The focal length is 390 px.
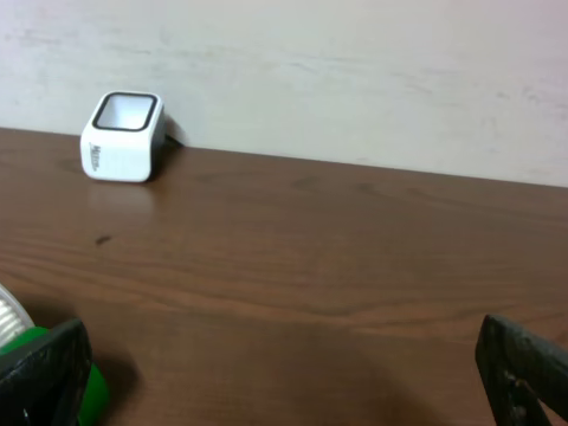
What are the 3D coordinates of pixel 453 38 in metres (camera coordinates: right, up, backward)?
(0.228, 0.235, -0.516)

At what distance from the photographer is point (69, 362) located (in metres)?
0.09

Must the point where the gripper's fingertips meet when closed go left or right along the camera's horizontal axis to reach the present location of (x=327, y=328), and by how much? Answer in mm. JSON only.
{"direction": "right", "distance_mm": 38}

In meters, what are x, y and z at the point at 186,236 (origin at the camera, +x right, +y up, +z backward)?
(-0.105, -0.025, -0.411)

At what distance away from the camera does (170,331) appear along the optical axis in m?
0.30

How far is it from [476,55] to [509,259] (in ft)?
0.93

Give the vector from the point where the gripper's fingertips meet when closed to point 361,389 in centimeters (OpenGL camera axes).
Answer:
(5.7, -9.1, -17.8)

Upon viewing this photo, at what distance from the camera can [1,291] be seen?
0.23 meters

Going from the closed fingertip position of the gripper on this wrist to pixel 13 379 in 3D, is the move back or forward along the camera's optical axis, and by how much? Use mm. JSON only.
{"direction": "back", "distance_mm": 27}

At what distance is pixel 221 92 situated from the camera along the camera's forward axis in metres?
0.57

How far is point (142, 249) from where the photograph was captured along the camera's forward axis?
386mm

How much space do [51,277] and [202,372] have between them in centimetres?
17.4

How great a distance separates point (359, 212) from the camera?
490 millimetres

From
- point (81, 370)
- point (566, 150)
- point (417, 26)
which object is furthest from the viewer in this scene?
point (566, 150)

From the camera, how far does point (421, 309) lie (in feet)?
1.15

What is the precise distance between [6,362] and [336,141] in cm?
56.7

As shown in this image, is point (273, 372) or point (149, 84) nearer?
point (273, 372)

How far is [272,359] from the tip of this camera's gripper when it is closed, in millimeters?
208

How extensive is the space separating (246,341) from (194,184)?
0.885ft

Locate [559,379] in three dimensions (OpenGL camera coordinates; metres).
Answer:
(0.050, -0.030, -0.070)

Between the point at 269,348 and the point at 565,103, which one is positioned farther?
the point at 565,103

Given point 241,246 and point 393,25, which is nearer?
point 241,246

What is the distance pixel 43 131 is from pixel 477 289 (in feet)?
2.20

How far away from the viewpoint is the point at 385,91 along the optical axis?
55.7cm

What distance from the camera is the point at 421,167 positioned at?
2.020 ft

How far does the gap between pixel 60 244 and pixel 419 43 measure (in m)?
0.51

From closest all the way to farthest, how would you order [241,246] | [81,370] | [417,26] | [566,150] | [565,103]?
[81,370] < [241,246] < [417,26] < [565,103] < [566,150]
